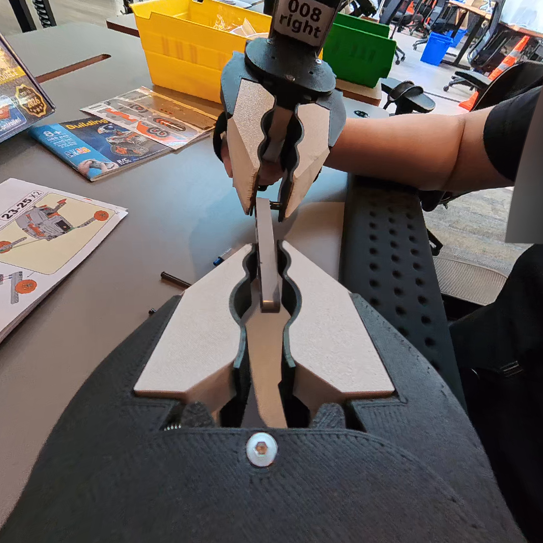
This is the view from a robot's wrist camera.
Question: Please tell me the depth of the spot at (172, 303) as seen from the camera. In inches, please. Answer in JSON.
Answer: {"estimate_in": 3.6}

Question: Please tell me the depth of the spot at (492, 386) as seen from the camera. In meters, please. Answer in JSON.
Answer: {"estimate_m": 0.233}

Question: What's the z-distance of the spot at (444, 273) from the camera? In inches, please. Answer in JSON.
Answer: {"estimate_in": 17.5}

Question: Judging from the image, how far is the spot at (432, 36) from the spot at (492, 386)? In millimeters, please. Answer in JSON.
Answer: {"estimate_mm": 6298}

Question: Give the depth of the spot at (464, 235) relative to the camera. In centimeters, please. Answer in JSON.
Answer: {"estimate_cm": 166.2}

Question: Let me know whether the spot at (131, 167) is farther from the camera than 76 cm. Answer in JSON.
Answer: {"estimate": false}

